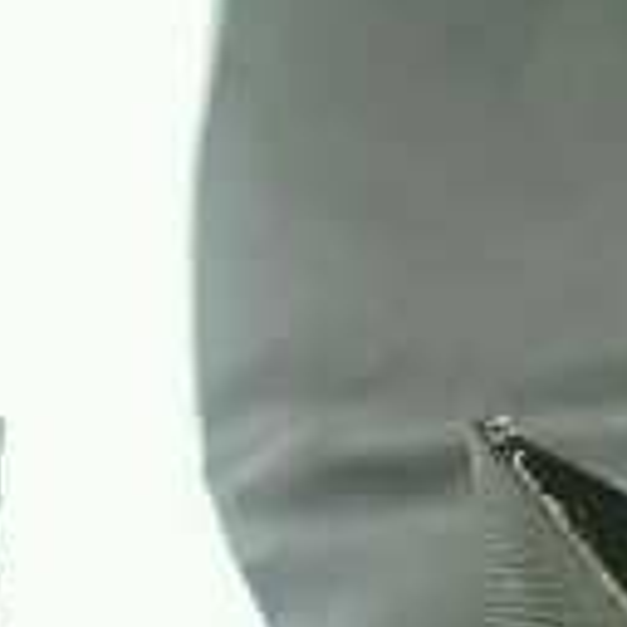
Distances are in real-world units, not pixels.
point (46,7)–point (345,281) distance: 0.10 m
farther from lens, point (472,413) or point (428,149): Point (472,413)
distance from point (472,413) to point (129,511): 0.09 m
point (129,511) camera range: 0.28 m
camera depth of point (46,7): 0.19 m
